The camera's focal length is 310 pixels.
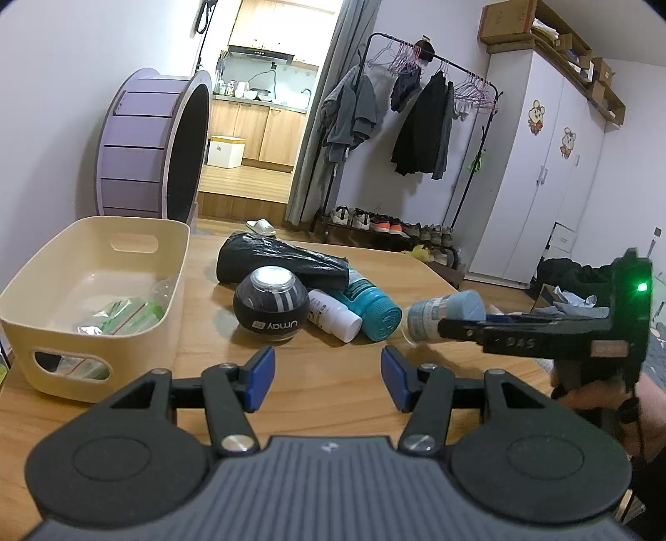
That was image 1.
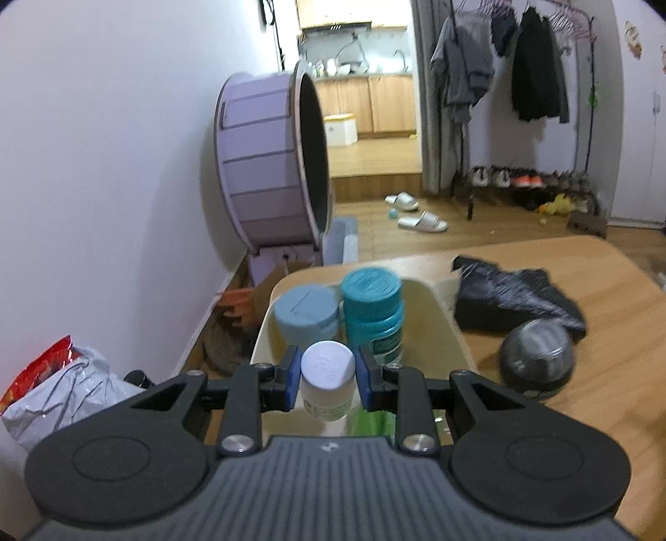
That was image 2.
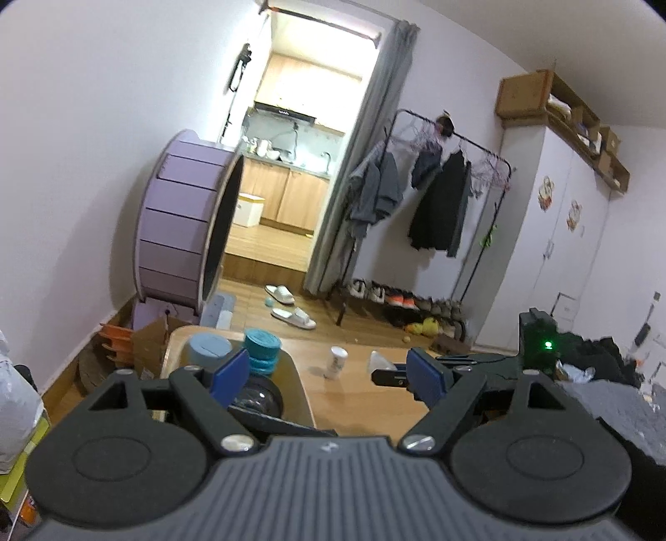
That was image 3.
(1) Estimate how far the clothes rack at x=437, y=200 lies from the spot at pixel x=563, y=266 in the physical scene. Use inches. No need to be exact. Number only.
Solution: 54
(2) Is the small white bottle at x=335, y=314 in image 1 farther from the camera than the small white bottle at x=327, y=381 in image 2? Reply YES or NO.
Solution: YES
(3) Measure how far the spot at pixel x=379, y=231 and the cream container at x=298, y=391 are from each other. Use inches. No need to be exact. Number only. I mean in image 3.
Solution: 79
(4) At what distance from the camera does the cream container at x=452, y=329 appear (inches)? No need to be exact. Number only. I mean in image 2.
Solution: 8
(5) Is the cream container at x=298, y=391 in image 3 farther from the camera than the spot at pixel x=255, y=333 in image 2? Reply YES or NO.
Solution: NO
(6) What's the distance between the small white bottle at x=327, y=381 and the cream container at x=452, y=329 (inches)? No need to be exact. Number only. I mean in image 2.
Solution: 5
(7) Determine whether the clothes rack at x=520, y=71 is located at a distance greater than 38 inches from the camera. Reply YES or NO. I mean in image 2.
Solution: YES
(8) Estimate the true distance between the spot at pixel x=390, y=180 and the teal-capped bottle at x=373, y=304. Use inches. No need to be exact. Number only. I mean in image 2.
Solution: 76
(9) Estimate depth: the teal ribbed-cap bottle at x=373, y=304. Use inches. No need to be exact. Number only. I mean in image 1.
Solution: 12
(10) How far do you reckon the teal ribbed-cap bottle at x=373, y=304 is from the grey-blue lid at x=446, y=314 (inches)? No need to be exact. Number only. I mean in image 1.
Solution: 3
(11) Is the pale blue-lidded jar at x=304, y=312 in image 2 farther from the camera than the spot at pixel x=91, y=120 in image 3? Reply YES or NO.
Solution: NO
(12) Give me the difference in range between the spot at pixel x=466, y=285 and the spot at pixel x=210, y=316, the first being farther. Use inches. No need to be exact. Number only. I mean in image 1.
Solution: 70
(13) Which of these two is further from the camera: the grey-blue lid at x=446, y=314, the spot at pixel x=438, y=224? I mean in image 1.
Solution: spot at pixel x=438, y=224
